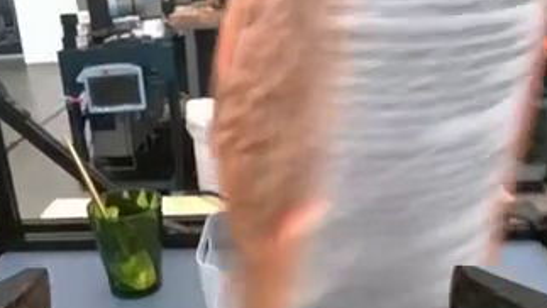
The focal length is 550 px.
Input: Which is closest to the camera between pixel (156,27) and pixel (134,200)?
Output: Pixel (134,200).
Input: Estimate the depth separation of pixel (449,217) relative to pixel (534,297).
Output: 1.1 inches.
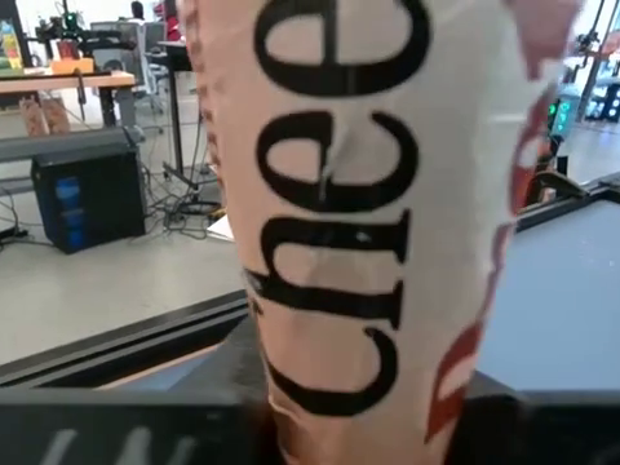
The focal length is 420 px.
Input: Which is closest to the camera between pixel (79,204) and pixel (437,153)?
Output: Pixel (437,153).
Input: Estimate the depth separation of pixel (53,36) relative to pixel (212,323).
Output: 72.1 inches.
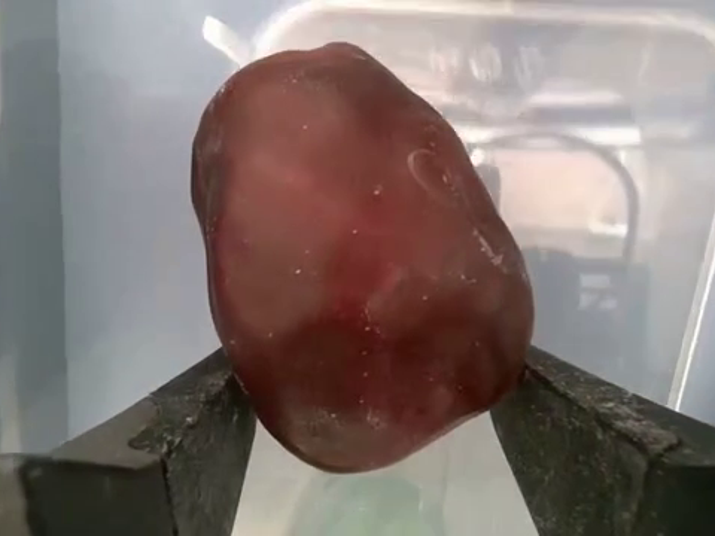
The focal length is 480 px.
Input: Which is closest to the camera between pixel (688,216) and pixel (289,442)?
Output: Pixel (289,442).
